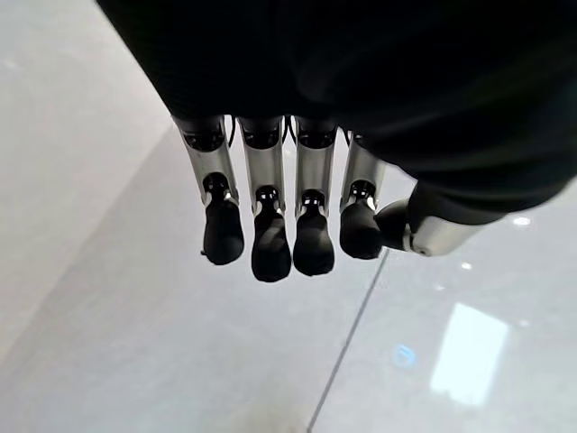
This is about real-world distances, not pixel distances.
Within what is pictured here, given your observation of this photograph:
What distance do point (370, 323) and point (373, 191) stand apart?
0.76 meters

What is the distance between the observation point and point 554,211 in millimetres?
813

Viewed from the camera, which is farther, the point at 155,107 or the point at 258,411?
the point at 155,107

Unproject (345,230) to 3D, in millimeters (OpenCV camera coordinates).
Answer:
(15, -1, 85)

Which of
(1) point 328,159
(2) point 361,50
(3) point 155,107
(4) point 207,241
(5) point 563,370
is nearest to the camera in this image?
(2) point 361,50

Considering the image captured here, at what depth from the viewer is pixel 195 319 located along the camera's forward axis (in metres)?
0.86

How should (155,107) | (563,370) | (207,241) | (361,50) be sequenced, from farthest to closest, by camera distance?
(155,107) > (563,370) > (207,241) > (361,50)

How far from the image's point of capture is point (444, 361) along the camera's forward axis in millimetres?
729

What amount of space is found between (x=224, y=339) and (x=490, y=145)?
881mm

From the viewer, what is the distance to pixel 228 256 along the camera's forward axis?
0.10 m

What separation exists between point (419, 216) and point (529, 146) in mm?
34

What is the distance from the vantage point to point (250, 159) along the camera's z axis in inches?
4.90

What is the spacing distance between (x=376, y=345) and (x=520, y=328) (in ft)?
1.20

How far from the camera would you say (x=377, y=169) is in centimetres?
9.5

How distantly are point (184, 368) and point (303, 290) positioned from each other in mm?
409

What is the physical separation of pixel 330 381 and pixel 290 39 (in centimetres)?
83.5

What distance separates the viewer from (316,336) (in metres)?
0.80

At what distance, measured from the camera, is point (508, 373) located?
69.8 centimetres

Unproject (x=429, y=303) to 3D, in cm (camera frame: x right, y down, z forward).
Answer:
(37.1, 19.4, 78.0)

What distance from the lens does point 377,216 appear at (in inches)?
3.79

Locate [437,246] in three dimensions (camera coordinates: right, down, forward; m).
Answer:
(0.041, 0.004, 0.082)

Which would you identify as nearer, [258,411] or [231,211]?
[231,211]

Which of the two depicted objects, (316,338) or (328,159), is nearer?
(328,159)
